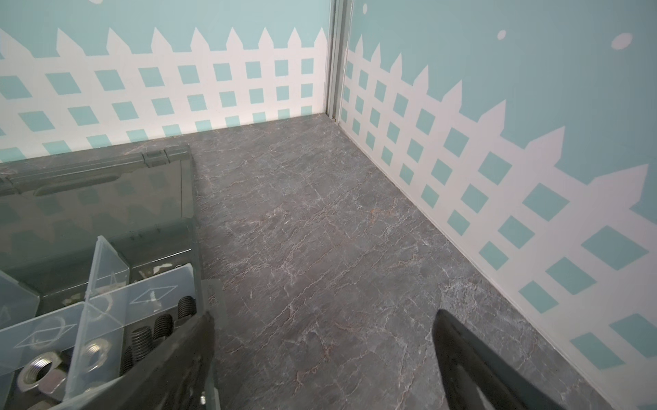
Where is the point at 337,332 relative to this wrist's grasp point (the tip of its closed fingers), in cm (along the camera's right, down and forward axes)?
(1.5, 7.5, 13.2)

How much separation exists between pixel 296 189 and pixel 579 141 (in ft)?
1.054

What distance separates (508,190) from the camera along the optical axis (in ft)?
0.910

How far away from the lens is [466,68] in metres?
0.286

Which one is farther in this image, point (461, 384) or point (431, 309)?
point (431, 309)

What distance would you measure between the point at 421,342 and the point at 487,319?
0.269 feet

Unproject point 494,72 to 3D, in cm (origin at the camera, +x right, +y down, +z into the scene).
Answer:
(19.5, -13.2, 26.1)

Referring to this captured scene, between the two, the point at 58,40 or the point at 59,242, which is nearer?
the point at 59,242

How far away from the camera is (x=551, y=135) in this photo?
0.752 ft

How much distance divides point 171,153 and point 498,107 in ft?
1.566

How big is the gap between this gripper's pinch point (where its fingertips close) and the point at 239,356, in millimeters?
159

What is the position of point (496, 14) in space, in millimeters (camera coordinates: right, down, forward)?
(186, -183, 245)

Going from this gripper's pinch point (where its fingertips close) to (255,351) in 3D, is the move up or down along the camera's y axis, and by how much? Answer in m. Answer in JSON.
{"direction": "down", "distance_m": 0.082}

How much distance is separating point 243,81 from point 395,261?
43.9cm

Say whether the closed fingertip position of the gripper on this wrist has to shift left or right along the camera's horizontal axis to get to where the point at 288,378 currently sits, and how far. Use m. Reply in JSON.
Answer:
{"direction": "left", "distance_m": 0.029}

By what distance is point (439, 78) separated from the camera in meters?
0.323

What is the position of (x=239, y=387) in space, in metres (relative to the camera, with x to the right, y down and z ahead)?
(-0.070, 0.149, 0.191)

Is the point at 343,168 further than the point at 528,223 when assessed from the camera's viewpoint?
Yes

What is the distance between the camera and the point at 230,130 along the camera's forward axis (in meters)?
0.470

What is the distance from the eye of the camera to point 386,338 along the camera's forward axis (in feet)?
0.739

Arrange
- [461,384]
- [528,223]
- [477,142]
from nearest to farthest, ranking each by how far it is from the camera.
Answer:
1. [461,384]
2. [528,223]
3. [477,142]

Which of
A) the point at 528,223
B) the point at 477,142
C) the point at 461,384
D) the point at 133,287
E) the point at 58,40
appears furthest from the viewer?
the point at 58,40

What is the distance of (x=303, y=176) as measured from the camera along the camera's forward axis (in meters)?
0.387

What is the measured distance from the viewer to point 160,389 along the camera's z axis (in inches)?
2.52

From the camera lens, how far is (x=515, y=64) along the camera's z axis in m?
0.241

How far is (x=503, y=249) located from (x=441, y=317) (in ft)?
0.943

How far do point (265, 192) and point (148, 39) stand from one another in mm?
311
